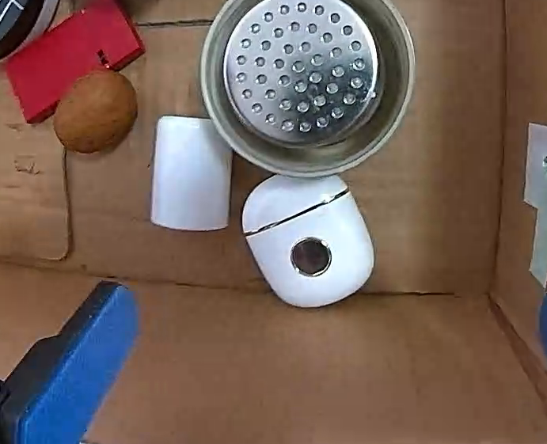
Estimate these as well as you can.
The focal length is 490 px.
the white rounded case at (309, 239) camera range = 187 mm.
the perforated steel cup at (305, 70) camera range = 139 mm.
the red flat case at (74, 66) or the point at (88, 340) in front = The point at (88, 340).
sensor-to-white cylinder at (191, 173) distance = 192 mm.
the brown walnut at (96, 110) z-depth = 199 mm.
